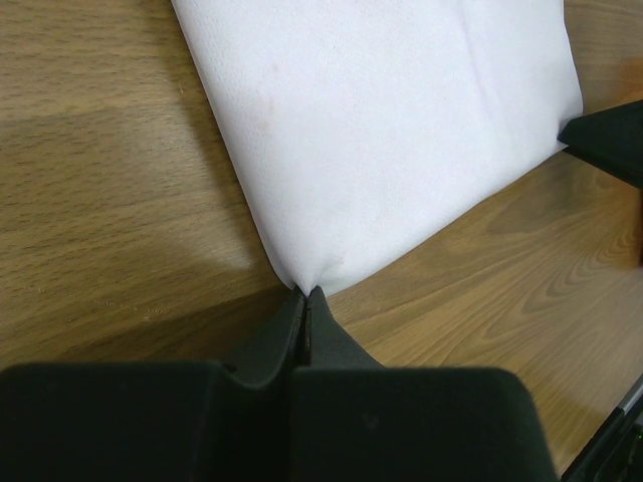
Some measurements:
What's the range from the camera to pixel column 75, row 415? 31 mm
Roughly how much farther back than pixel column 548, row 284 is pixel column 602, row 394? 103 mm
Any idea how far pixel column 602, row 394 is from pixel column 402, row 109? 395 mm
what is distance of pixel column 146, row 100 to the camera 113 mm
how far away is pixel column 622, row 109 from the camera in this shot 207 mm
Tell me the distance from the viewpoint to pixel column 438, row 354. 214 mm
